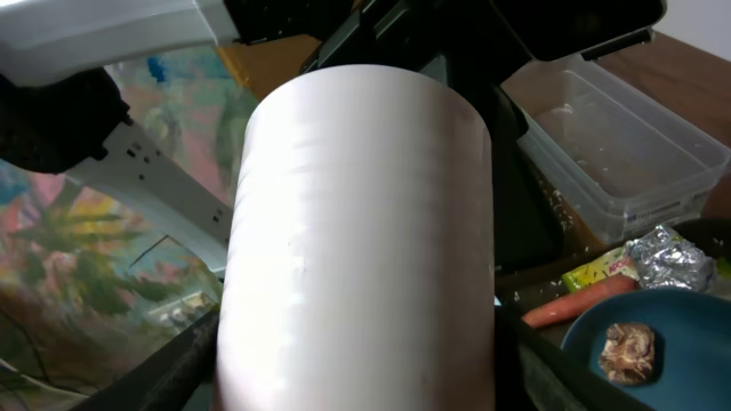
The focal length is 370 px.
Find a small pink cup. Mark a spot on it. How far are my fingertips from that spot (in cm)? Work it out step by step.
Where the fingertips would meet: at (361, 339), depth ≈ 9.5 cm
Small pink cup: at (355, 228), depth ≈ 7.2 cm
Forward = object depth - fingertip depth = 7.2 - 9.5 = -2.3 cm
Right of the fingertips ≈ -0.1 cm
Down from the fingertips ≈ -3.0 cm
Distance = √(forward² + right² + down²) = √((-2.3)² + (-0.1)² + (-3.0)²) = 3.8 cm
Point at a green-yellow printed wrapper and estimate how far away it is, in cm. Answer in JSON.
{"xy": [588, 274], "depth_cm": 43.4}
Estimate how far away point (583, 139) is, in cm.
58.5
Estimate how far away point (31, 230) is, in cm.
112.4
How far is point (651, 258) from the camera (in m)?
0.41
